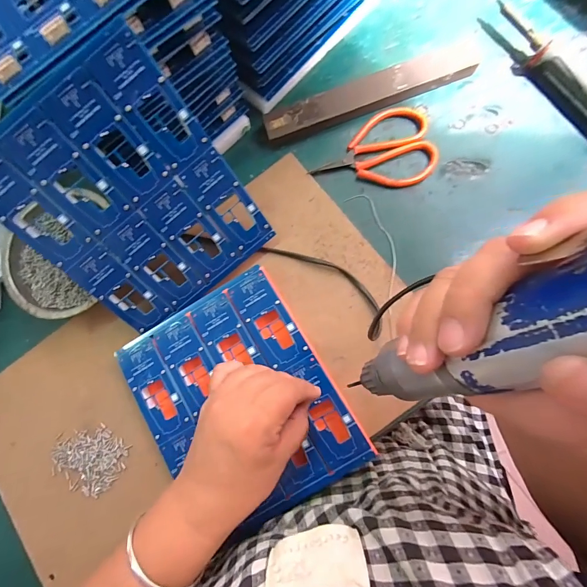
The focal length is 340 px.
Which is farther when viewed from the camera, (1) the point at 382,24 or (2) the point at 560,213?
(1) the point at 382,24

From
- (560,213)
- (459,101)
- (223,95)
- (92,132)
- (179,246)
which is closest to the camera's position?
(560,213)

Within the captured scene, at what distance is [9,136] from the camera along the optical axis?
21.0 cm

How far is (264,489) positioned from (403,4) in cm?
47.7

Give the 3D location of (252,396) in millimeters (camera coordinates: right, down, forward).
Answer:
(-29, 71, 225)

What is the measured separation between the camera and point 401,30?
1.206 feet

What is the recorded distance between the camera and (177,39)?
9.91 inches

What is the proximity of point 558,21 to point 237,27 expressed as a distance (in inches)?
12.21

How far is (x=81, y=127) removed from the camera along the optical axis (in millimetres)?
225

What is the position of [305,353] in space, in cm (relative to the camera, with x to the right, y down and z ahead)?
(0.8, 5.3, 29.5)

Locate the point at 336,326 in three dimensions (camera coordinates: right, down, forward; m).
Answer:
(0.037, 0.032, 0.316)

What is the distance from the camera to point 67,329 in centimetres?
31.5

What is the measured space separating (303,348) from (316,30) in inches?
12.18

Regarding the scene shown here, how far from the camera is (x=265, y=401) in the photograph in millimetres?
220

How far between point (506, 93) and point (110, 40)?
35.1 cm

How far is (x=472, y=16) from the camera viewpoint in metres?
0.36

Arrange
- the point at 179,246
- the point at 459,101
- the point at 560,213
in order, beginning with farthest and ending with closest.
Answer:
1. the point at 459,101
2. the point at 179,246
3. the point at 560,213

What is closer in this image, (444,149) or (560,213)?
(560,213)

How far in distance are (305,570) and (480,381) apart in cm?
14.5

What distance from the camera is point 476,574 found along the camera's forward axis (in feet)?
0.55

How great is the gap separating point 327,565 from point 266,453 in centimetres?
6.8

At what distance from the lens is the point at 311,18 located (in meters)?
0.33

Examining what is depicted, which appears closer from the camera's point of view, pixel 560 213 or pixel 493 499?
pixel 560 213
